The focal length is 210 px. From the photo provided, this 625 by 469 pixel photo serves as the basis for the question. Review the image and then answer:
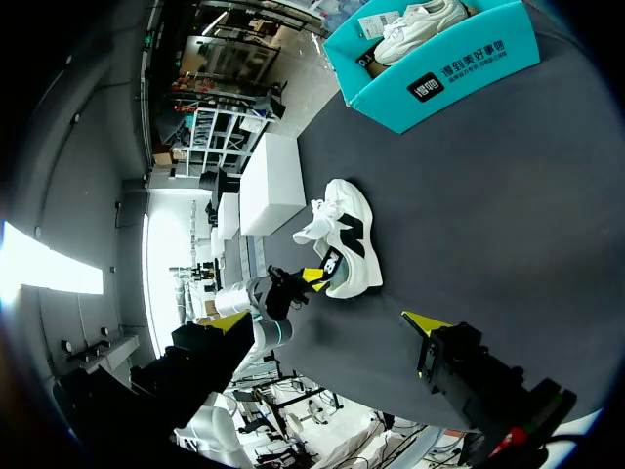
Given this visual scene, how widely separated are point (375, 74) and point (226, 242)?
7.281 feet

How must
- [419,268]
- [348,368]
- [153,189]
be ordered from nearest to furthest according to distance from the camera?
[419,268] → [348,368] → [153,189]

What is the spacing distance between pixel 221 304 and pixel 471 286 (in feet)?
2.059

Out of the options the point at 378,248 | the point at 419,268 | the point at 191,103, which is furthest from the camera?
the point at 191,103

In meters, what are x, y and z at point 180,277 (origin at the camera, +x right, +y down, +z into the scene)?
(-1.237, 0.307, 1.386)

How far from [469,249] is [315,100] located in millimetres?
2497

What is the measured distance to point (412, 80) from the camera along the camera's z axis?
233 mm

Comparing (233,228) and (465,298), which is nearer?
(465,298)

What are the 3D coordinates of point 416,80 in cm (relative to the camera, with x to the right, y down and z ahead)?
(14.4, -25.8, 23.3)

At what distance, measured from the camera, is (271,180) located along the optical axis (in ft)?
2.082

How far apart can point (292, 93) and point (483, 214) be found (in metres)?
3.320

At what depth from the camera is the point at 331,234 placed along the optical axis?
425mm

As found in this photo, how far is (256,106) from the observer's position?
2678 mm

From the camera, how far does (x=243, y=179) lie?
890 millimetres

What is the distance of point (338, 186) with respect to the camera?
48.1 cm

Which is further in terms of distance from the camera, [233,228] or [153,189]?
[153,189]

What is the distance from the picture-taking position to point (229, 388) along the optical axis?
148.8 cm

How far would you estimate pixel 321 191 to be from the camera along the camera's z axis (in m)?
0.625

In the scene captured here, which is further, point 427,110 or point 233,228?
point 233,228

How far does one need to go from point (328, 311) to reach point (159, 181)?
5326mm

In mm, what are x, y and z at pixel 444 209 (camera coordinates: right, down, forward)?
(211, -56, 323)

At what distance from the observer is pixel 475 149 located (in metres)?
0.261

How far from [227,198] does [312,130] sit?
1187 mm
